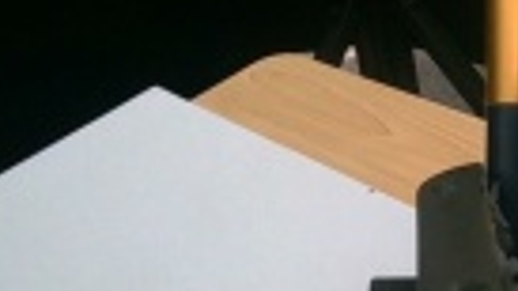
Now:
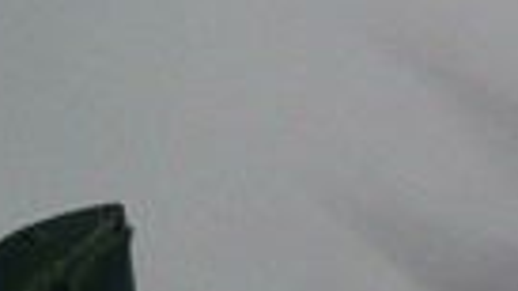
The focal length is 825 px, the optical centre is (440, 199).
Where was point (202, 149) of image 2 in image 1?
out of view
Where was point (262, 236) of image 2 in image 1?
out of view
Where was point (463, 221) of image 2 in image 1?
out of view
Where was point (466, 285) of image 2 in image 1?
out of view
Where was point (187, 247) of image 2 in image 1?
out of view
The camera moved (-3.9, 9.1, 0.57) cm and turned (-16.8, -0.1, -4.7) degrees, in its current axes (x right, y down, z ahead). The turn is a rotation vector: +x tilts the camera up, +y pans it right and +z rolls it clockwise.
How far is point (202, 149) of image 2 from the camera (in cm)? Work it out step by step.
In image 1: out of view, so can't triangulate
Estimated depth ≈ 25.9 cm
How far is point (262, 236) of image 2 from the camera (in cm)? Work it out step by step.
In image 1: out of view, so can't triangulate
Estimated depth ≈ 23.9 cm
